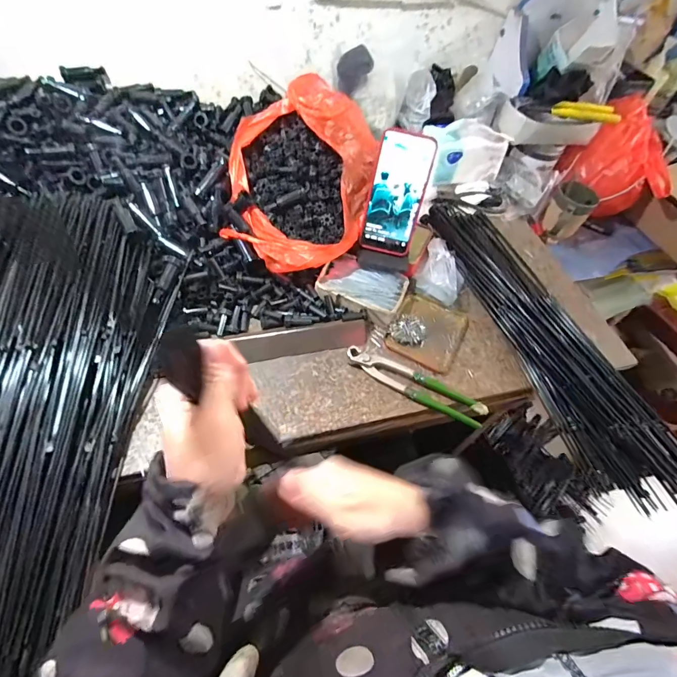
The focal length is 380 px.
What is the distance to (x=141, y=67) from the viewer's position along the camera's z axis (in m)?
0.67

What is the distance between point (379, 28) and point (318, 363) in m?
0.66

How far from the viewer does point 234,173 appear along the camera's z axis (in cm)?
56.5

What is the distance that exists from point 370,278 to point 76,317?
392 mm

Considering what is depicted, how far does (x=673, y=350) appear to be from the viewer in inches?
48.85

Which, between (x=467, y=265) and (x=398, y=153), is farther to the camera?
(x=467, y=265)

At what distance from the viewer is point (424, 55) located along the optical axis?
77.3 centimetres

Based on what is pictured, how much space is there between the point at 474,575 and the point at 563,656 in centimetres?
9.3

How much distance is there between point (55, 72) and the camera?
63.7 cm

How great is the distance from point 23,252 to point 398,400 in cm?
50.8

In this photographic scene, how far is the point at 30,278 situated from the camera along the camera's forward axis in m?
0.46

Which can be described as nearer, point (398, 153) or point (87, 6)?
point (398, 153)

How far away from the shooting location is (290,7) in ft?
2.13

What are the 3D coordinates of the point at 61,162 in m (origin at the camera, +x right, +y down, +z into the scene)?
(-0.443, -0.282, 0.611)

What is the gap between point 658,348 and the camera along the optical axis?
1289 mm

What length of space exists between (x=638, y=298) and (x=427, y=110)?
0.73 metres

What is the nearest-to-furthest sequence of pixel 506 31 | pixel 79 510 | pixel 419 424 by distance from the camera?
pixel 79 510 → pixel 419 424 → pixel 506 31

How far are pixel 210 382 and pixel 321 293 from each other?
341mm

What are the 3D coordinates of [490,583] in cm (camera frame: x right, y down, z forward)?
(11.5, 18.6, 29.0)

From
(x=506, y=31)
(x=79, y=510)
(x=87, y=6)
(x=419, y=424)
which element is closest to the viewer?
(x=79, y=510)

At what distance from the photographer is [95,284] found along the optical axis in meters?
0.48

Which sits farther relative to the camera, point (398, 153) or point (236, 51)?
point (236, 51)

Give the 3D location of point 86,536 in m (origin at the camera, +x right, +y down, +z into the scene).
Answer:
(-0.253, 0.199, 0.383)
